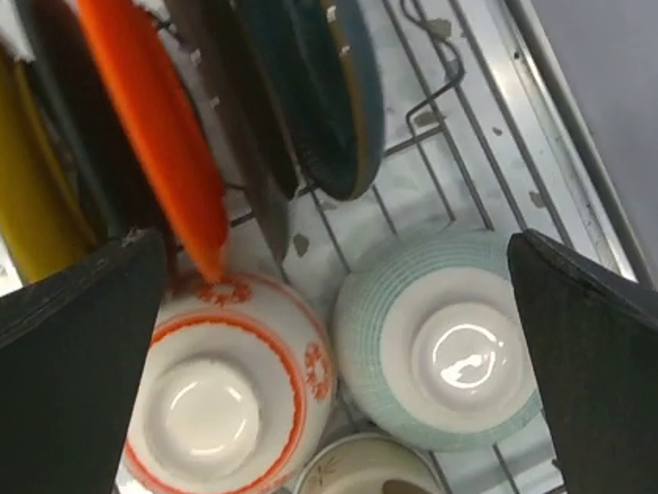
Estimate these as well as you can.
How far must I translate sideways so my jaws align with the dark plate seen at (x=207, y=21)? 39 mm to the left
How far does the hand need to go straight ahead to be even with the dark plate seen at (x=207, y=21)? About 75 mm
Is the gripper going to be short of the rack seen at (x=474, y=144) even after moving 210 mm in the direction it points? No
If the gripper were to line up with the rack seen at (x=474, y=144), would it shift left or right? Right
